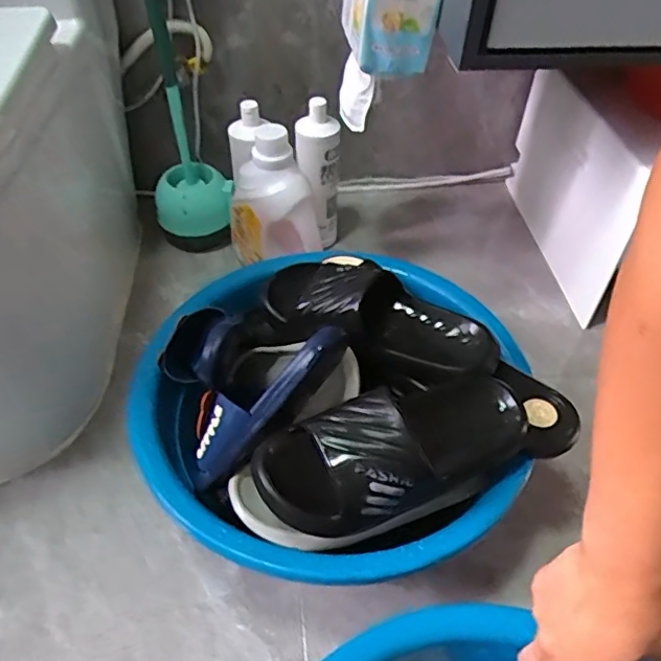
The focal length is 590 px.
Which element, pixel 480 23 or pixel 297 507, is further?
pixel 480 23

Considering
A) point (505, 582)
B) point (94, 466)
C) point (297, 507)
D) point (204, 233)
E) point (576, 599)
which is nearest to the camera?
point (576, 599)

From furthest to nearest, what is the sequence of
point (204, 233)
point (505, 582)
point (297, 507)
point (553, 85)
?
1. point (204, 233)
2. point (553, 85)
3. point (505, 582)
4. point (297, 507)

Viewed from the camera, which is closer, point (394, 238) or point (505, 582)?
point (505, 582)

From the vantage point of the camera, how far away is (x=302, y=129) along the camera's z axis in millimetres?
956

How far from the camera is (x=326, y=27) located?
1.031 metres

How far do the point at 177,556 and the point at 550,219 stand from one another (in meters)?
0.822

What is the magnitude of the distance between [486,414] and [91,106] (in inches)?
29.69

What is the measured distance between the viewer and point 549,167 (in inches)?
41.97

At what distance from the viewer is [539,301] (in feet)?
3.283

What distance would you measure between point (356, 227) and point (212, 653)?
809 mm

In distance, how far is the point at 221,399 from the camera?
585mm

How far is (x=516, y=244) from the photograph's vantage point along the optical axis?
1246 millimetres

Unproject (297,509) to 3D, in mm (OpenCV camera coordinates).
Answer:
(-28, 154, 505)

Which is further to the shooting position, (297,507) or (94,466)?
(94,466)

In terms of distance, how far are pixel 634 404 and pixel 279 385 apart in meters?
0.333

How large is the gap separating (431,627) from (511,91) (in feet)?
3.354

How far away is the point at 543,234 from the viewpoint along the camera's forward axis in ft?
3.478

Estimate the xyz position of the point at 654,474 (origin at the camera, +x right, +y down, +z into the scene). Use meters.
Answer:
(0.171, 0.076, 0.311)

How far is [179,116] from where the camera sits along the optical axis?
1.063 metres

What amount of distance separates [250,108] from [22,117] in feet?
1.069

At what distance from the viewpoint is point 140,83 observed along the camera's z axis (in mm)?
1087

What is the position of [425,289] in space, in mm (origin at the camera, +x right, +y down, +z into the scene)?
(128, -56, 798)
